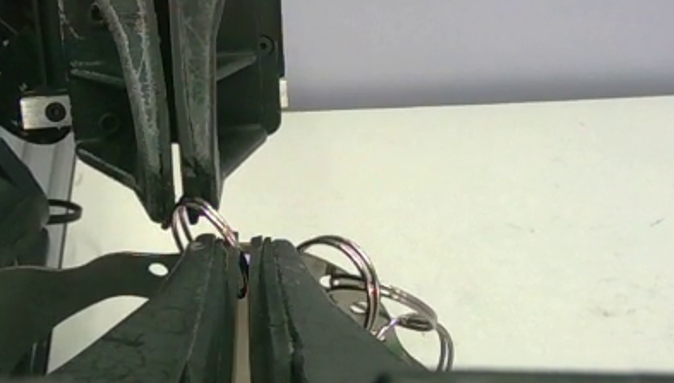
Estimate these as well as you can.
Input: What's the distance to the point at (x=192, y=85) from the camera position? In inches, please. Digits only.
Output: 5.9
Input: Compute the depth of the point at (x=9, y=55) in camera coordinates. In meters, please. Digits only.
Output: 0.299
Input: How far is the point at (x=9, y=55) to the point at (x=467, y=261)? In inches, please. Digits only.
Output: 16.5
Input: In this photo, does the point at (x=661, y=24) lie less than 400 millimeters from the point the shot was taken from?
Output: no
